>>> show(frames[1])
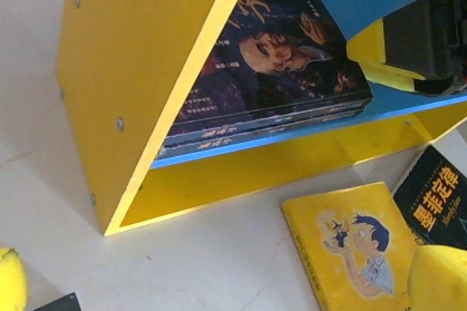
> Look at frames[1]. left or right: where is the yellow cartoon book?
right
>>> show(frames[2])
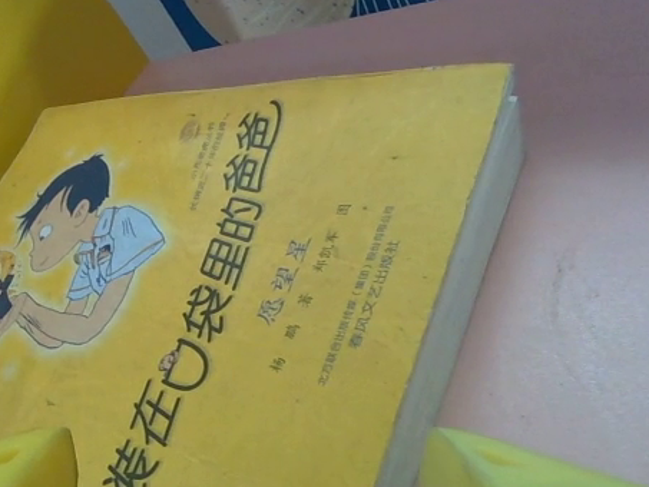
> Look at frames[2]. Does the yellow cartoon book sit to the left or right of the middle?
left
